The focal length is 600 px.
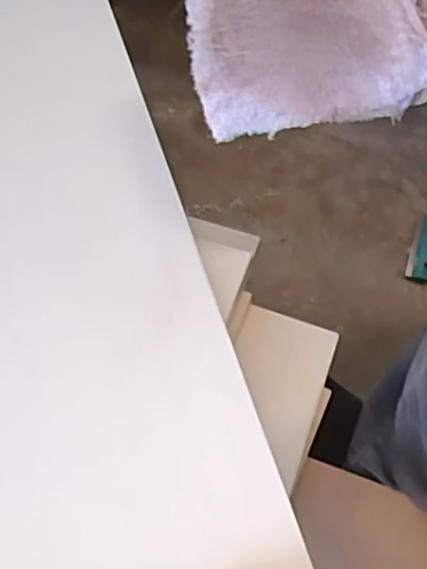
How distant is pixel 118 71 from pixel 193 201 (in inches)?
9.37

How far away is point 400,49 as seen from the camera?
1.153 ft

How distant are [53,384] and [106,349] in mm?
49

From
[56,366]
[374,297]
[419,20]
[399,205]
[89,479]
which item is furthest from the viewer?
[399,205]

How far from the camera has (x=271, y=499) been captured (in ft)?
1.182

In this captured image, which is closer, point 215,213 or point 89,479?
point 89,479

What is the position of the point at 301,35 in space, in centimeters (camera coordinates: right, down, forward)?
(5.4, -15.3, 36.3)

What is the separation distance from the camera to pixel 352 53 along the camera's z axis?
1.187 feet

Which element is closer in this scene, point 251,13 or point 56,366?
point 251,13

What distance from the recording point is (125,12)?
3.065 ft

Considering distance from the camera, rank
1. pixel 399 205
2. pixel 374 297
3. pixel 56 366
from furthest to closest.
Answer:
1. pixel 399 205
2. pixel 374 297
3. pixel 56 366

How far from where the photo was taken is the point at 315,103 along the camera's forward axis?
0.370 metres

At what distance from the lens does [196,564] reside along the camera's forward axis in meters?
0.355

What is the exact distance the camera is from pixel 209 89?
0.377 meters

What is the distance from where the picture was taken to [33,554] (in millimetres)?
381

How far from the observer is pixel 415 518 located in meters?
0.463

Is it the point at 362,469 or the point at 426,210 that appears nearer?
the point at 362,469

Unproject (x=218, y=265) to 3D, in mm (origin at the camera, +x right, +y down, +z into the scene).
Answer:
(4, -15, 448)

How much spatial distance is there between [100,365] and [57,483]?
8.5 centimetres

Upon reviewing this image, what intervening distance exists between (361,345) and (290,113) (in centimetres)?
36.2

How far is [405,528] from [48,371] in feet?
0.967

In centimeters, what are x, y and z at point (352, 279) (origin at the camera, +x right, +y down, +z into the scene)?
(16.3, -0.7, 70.5)

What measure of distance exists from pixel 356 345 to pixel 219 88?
382mm
